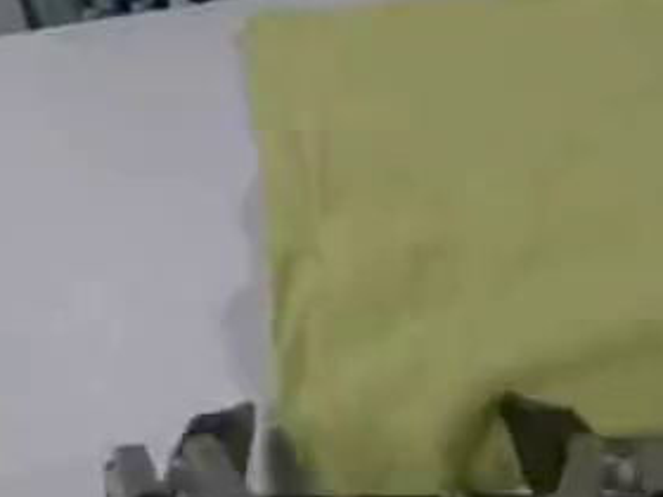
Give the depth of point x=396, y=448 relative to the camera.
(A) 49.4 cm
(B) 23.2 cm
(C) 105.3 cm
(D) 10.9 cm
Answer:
B
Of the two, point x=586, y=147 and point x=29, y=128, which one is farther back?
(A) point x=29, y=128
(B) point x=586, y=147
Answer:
A
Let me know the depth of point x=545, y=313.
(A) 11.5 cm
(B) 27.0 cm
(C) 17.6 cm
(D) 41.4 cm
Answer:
B
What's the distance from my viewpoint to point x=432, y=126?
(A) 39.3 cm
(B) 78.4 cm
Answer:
A
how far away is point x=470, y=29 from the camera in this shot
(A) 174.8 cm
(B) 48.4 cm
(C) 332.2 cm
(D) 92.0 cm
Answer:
B
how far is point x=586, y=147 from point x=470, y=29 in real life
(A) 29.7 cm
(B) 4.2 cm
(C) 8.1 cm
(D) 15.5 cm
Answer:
D
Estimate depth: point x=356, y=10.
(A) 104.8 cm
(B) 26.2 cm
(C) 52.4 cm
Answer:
C
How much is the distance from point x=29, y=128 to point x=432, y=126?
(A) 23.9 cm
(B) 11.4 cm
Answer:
A
